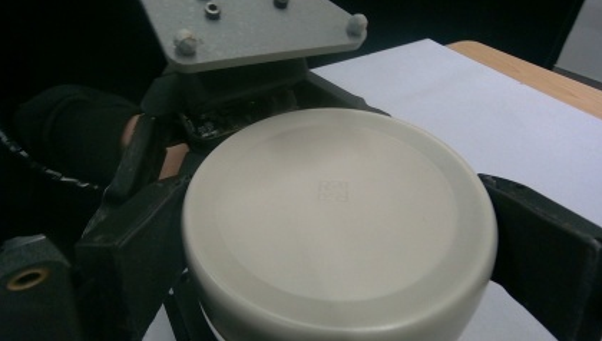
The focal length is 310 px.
depth to the smooth domed lid at pixel [336, 219] (mm): 75
depth to point [413, 219] (mm): 74
front-most of point [347, 119], point [197, 198]: point [197, 198]
